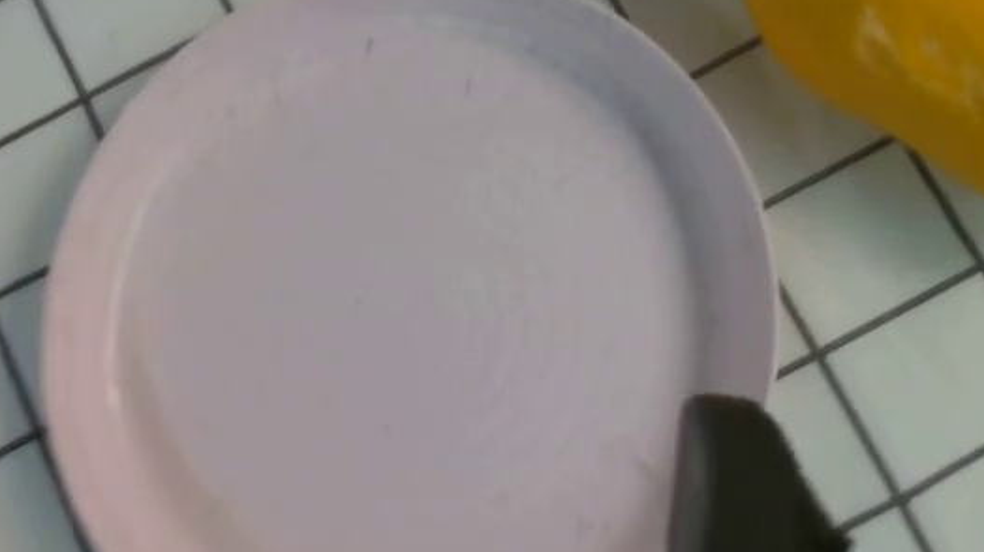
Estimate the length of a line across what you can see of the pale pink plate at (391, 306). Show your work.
Real size ≈ 19.2 cm
Edge pixels: (44, 322), (772, 322)
Size in the image = 772 − 44 = 728 px
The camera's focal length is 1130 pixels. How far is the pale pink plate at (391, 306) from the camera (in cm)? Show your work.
Depth = focal length × real size ÷ size in the image = 1130 × 19.2 ÷ 728 = 29.8 cm
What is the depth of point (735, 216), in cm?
29.8
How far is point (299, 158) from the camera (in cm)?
32.4
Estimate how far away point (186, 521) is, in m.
0.305
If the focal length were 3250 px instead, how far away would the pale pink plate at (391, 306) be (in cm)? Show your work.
Depth = focal length × real size ÷ size in the image = 3250 × 19.2 ÷ 728 = 85.7 cm
